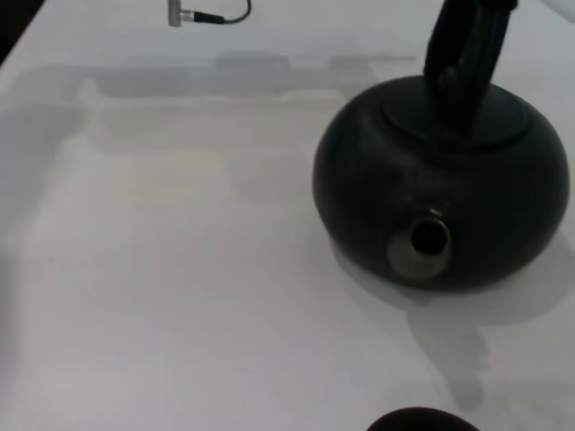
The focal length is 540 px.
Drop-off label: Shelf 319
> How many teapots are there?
There is one teapot.
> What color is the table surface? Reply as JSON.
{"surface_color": "white"}
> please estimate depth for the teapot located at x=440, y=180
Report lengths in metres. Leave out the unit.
0.240
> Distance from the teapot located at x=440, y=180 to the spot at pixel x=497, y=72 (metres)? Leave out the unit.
0.317
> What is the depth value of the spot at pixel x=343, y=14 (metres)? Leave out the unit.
0.619
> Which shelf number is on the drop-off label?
Shelf 319
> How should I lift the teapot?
Grip it by the handle on top and keep it level so nothing spills from the spout.
